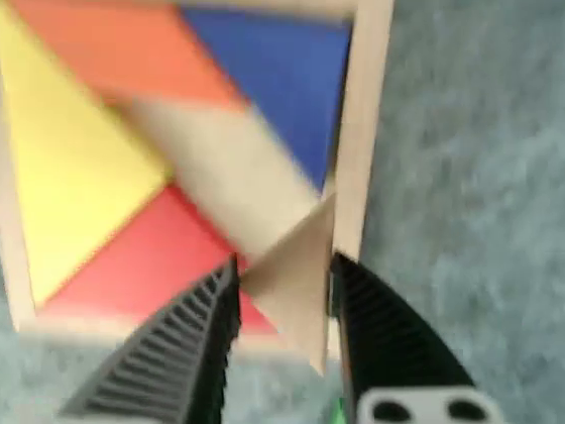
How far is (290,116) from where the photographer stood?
136 mm

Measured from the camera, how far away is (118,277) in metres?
0.160

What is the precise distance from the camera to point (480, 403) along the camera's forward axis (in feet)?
0.244

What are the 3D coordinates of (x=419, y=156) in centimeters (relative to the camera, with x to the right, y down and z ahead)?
(4.4, -1.8, 14.5)

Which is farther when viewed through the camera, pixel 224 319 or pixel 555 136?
pixel 555 136

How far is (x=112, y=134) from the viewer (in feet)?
0.460

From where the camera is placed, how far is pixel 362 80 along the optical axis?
0.130m

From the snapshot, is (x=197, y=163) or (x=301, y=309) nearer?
(x=301, y=309)

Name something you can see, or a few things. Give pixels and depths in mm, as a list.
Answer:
- square wooden tray (366, 114): 134 mm
- pale tan triangle (296, 285): 118 mm

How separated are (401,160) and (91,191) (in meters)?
0.100

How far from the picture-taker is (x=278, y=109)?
13.5cm

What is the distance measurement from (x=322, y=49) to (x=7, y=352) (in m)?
0.173

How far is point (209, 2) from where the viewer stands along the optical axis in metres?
0.125

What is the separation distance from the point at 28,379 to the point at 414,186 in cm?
17.5

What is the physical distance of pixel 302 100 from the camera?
0.439ft

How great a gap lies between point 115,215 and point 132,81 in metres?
0.044

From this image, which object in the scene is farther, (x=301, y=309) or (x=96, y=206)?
(x=96, y=206)

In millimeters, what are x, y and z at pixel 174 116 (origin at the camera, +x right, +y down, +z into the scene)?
(-34, -30, 144)
